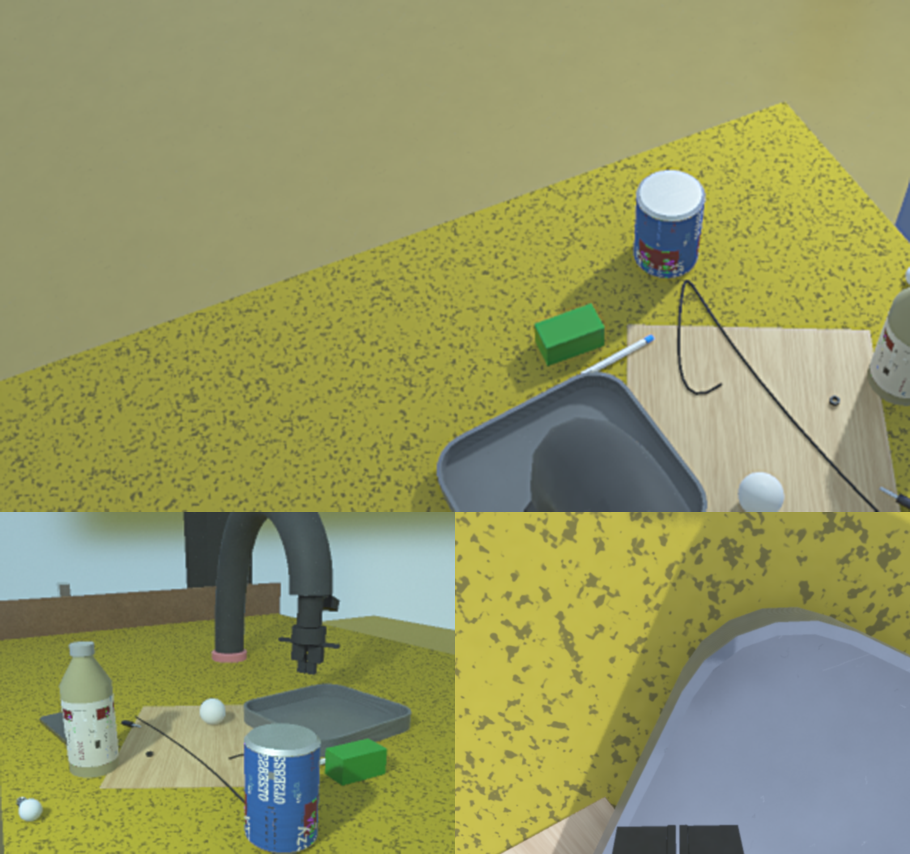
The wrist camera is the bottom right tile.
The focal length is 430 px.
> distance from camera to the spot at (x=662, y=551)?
The depth is 15.3cm.
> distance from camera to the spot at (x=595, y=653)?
The depth is 16.6cm.
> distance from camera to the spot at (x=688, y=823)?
The depth is 18.6cm.
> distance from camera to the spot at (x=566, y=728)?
The depth is 17.7cm.
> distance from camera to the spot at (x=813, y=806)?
The depth is 18.3cm.
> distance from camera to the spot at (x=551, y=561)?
The depth is 15.5cm.
